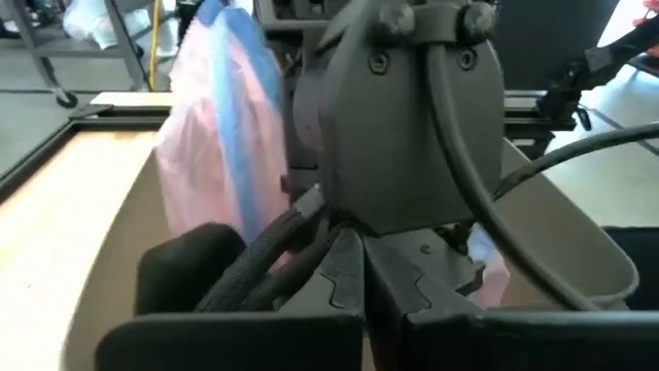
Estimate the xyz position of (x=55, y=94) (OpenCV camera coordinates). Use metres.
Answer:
(-2.164, -0.738, 2.574)

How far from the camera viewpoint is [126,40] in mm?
2186

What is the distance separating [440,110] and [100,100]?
2.805ft

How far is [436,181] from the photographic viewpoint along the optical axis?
11.1 cm

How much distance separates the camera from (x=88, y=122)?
0.64 metres

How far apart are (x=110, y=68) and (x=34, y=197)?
2.98 metres

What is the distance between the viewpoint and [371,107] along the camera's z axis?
0.10 m

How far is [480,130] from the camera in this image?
111mm

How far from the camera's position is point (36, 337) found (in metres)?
0.33

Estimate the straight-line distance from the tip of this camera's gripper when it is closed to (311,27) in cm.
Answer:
10.1

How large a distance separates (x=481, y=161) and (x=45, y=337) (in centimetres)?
43.2

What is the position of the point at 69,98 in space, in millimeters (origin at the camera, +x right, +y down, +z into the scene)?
(-1927, -663, 2419)

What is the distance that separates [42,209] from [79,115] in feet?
0.87

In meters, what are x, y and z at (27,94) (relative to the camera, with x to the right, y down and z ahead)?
(-2.370, -0.734, 2.565)

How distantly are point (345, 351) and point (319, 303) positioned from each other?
2.6cm

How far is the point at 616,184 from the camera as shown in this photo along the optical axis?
6.167 feet

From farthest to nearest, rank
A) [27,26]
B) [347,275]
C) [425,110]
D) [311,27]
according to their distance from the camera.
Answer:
[27,26], [311,27], [425,110], [347,275]

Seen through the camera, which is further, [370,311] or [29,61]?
[29,61]

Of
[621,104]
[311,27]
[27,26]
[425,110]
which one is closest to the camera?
[425,110]

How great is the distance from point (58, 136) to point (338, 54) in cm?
70.8

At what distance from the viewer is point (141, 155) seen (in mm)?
590

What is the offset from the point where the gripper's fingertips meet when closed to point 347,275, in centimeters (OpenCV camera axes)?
(-0.7, 0.0, -3.8)

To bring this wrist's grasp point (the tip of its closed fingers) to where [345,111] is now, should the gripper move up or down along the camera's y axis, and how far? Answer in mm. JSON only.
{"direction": "up", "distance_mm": 42}

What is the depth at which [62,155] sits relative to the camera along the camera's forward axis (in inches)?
22.83

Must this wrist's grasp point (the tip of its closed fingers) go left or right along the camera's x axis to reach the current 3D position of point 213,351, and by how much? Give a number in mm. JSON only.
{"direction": "left", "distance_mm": 23}

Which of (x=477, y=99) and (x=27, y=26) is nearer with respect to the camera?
(x=477, y=99)

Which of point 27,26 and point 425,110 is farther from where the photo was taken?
point 27,26
